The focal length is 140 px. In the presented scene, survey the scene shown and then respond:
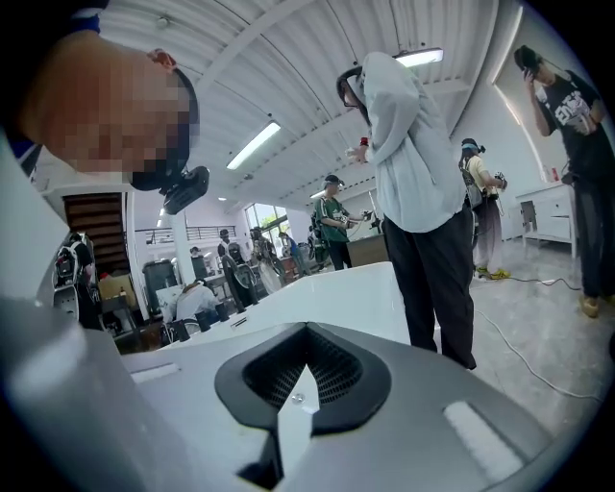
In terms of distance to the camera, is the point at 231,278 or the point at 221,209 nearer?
the point at 231,278

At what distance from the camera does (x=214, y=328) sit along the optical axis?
1.725ft

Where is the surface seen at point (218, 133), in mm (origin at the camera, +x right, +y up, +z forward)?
(-1380, 1813, 1696)

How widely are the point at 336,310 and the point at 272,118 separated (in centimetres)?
272.5

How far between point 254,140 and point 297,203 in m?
3.481

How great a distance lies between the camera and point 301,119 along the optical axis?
1.959 m

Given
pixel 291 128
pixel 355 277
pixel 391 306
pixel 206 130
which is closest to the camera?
pixel 391 306

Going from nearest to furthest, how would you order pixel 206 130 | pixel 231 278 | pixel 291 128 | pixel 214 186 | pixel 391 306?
pixel 231 278, pixel 391 306, pixel 206 130, pixel 291 128, pixel 214 186

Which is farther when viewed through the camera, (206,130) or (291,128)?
(291,128)

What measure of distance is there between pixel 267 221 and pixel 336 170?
3207 mm

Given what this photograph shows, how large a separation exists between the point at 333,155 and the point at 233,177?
8.157 feet

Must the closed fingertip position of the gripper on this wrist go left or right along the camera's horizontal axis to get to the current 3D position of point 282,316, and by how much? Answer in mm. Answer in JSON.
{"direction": "left", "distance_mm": 147}

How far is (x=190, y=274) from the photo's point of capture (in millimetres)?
2330

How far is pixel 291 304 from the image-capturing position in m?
0.937

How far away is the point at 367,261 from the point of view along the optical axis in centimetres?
169.8

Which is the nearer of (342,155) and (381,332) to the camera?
(381,332)

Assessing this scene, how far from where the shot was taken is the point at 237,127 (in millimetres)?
1740

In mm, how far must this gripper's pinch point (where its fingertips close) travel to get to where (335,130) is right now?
3011

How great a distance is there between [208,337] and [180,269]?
104.72 inches

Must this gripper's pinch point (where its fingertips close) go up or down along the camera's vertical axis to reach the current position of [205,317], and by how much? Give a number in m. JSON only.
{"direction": "down", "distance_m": 0.240}

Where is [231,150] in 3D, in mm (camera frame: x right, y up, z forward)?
(-1382, 1800, 2166)

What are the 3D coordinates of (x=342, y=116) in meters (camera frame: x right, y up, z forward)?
(0.612, 2.293, 1.960)

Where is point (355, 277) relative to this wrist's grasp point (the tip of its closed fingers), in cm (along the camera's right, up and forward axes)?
(34.8, -14.7, 89.0)

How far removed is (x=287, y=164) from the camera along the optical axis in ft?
10.468

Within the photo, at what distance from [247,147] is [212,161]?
0.958m

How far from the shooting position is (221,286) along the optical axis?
2742 millimetres

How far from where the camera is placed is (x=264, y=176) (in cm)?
334.5
